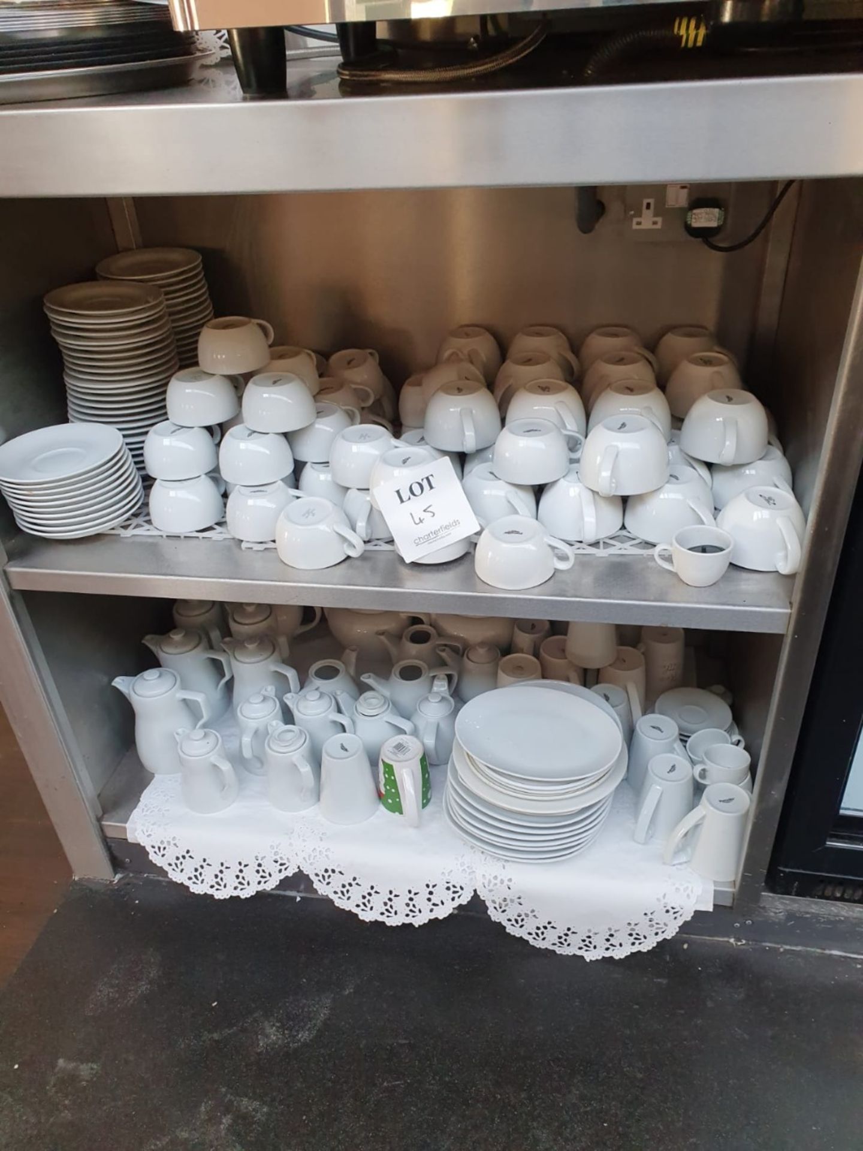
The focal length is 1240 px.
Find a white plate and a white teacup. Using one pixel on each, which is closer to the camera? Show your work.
White plate: at (537, 734), depth ≈ 162.6 cm
White teacup: at (519, 554), depth ≈ 140.7 cm
Depths: 140.7 < 162.6
Answer: white teacup
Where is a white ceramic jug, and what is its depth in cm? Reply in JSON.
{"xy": [160, 715], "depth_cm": 172.3}
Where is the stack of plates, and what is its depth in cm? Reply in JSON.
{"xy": [114, 356], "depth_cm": 158.2}
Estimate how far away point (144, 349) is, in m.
1.60
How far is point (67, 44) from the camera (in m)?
1.33
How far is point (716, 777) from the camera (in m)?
1.62
